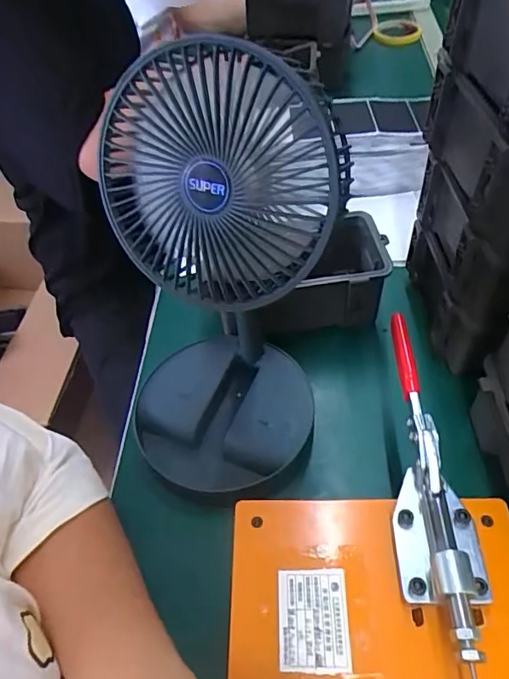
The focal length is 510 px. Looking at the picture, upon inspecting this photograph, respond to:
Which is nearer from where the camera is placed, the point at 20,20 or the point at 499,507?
the point at 499,507

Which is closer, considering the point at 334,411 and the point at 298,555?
the point at 298,555

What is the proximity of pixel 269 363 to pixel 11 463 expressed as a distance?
0.771 ft

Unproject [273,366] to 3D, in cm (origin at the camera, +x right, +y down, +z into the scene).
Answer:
(1.8, 2.5, 47.8)

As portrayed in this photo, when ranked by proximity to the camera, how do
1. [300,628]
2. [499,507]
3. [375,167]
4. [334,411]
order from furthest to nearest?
1. [375,167]
2. [334,411]
3. [499,507]
4. [300,628]

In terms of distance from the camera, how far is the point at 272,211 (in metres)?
0.309

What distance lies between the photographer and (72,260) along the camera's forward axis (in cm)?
81.5

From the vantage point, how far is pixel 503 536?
0.328 m

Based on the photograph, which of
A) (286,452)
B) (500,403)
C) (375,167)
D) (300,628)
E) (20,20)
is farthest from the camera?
(375,167)

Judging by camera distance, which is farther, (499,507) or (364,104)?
(364,104)

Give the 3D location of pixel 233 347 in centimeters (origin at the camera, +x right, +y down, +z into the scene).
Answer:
(-2.1, 0.8, 49.3)

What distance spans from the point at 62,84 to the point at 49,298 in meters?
0.725

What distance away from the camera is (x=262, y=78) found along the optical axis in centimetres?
28.8

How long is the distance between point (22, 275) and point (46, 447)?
115.8cm

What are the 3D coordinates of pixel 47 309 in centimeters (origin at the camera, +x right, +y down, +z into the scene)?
(-50.6, -7.4, 123.6)

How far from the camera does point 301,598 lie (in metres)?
0.310

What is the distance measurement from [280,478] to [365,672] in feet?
0.516

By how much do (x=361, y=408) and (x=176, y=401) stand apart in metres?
0.176

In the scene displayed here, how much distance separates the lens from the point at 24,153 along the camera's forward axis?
636mm

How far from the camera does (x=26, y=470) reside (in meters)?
0.345

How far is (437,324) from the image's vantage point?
480 millimetres

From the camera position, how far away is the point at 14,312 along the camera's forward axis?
124.1 cm

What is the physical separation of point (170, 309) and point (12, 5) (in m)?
0.369
